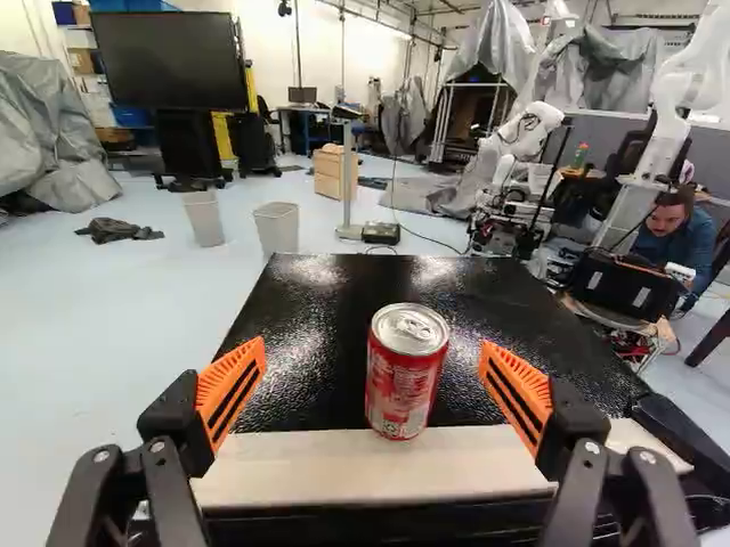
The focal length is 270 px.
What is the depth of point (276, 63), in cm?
587.9
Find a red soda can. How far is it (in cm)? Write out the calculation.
Position in the image: (405, 382)
Edge pixels: (367, 362), (438, 380)
Span in pixels = sqrt((438 - 367)^2 + (380 - 362)^2) = 73 px
True span: about 5.3 cm
Distance from the camera = focal length * true span / span in pixels = 270 * 5.3 / 73 = 19.6 cm
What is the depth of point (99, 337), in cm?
132.2
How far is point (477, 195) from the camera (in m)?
2.240
